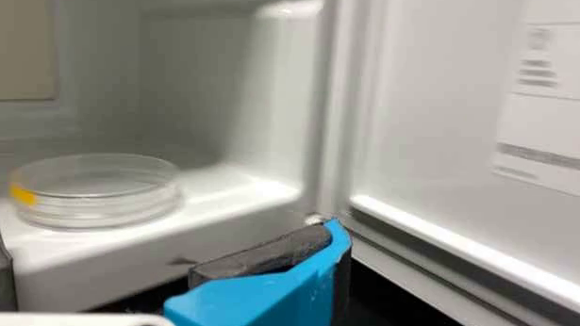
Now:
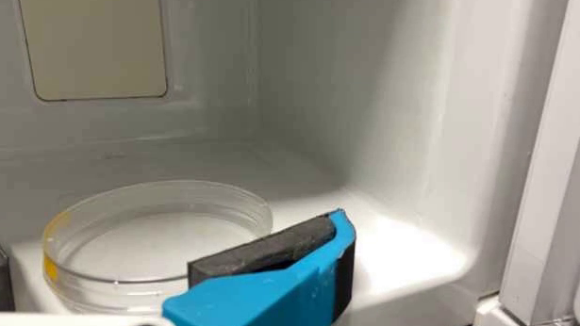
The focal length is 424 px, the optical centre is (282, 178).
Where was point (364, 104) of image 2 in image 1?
[229, 101]
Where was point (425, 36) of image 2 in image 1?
[266, 56]
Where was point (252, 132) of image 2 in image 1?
[132, 130]
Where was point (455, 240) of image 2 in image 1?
[291, 179]
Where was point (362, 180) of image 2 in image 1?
[231, 154]
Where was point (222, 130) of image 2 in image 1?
[105, 129]
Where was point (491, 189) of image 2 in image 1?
[307, 145]
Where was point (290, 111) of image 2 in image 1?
[168, 111]
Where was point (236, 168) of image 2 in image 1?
[129, 154]
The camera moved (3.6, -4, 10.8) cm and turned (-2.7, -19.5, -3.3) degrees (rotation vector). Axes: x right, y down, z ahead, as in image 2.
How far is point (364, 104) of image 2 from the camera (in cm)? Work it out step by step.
Match in image 1: (229, 101)
Lens distortion: small
With the camera's turn undone = (229, 101) rotated by (2.7, 19.5, 3.3) degrees = (380, 80)
Shift in y = 80 - 104 = -24 px
Pixels from centre = 80 - 178 = -98 px
Depth = (focal length * move down - pixels from centre * move ahead) / shift = (424 * (-4) - (-98) * 10.8) / (-24) = (-1696 - (-1058.4)) / (-24) = -637.6 / (-24) = 26.6 cm
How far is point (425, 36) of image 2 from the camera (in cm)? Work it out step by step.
Match in image 1: (266, 56)
Lens distortion: small
With the camera's turn undone = (266, 56) rotated by (2.7, 19.5, 3.3) degrees = (424, 31)
Shift in y = 31 - 36 = -5 px, too small to triangulate
Depth by eye ~ 20.4 cm
